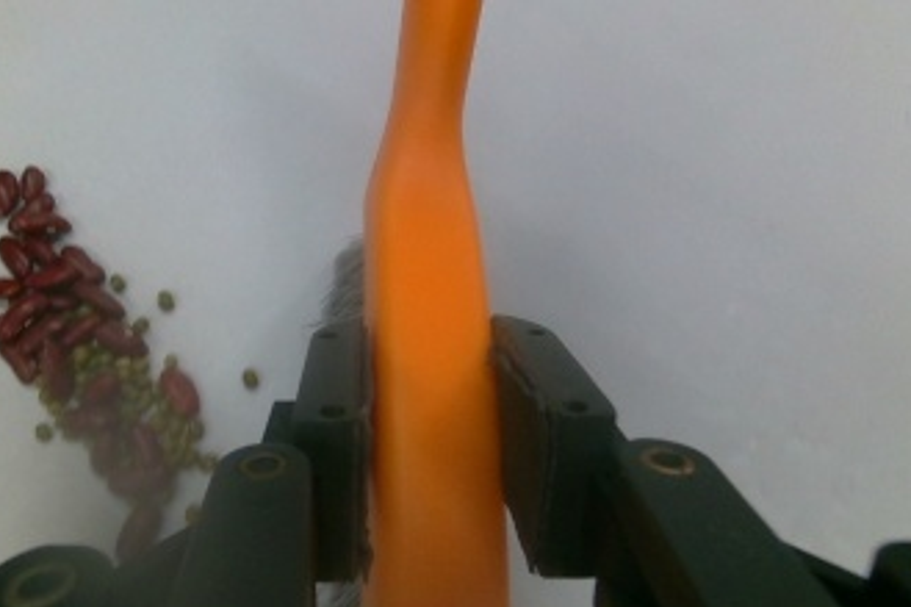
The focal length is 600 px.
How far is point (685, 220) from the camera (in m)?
0.198
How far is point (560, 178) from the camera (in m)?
0.201
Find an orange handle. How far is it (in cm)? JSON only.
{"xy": [436, 588], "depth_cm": 7.6}
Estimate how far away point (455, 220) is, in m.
0.104
